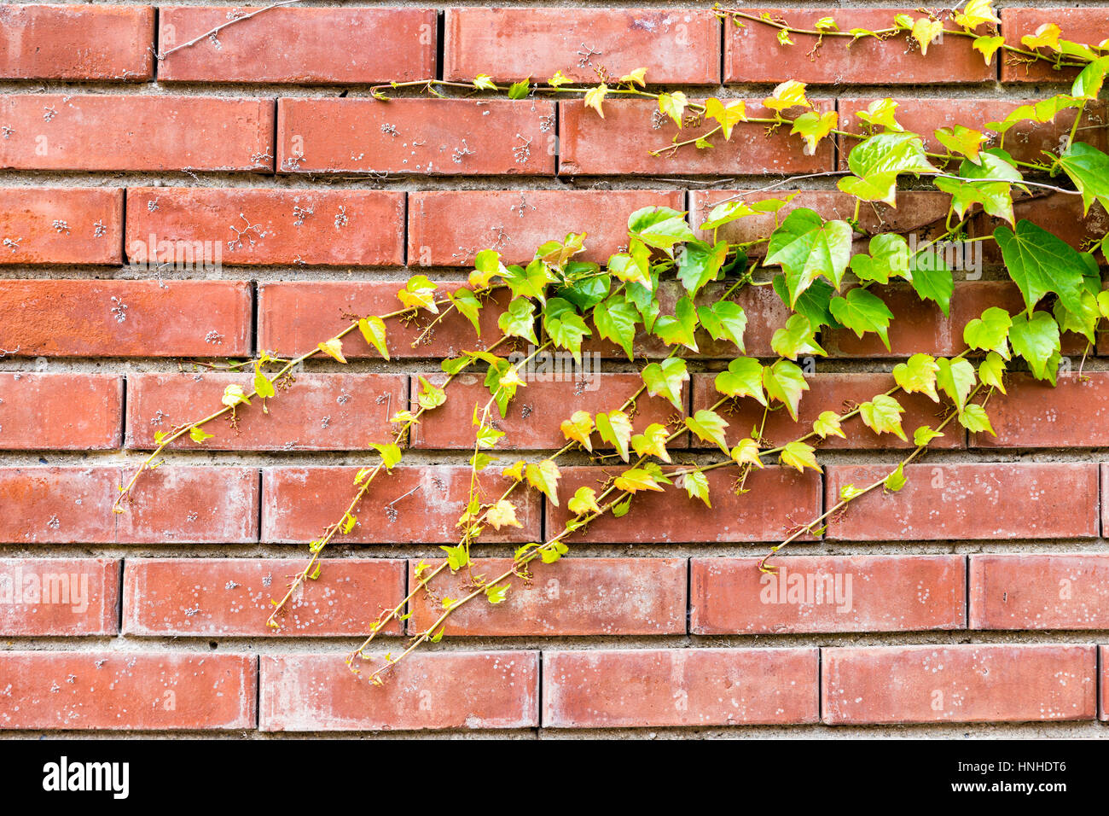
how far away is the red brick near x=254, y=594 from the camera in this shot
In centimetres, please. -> 72.3 cm.
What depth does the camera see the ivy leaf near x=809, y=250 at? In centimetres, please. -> 67.8 cm.
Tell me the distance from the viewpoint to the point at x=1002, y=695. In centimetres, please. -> 72.9 cm.
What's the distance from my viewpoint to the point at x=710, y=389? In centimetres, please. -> 73.3 cm.
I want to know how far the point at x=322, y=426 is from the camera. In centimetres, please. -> 72.5 cm.
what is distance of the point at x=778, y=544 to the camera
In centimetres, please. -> 73.3 cm.
